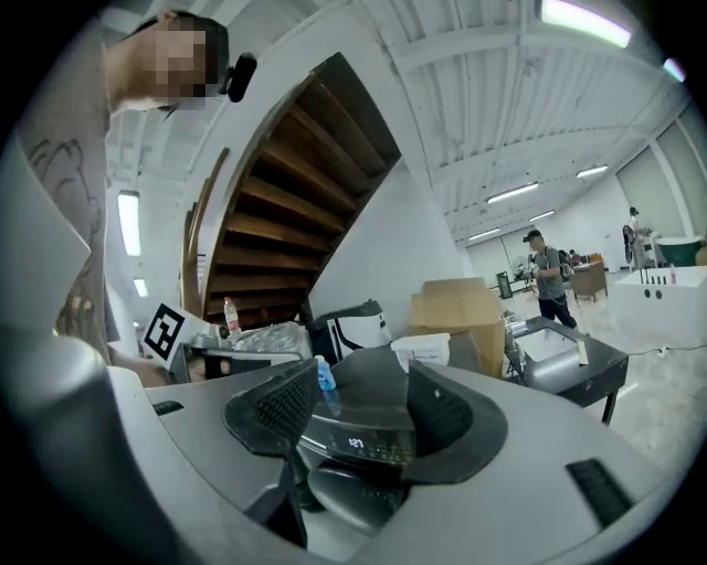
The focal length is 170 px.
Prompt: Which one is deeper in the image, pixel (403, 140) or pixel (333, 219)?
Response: Pixel (333, 219), it's more distant.

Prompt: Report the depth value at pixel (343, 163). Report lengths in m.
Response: Maybe 1.24 m.

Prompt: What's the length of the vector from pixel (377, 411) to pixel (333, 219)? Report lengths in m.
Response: Best guess: 1.71 m.

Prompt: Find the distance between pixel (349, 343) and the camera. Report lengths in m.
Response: That's 1.31 m.

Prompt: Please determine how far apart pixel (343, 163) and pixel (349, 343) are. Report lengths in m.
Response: approx 1.51 m

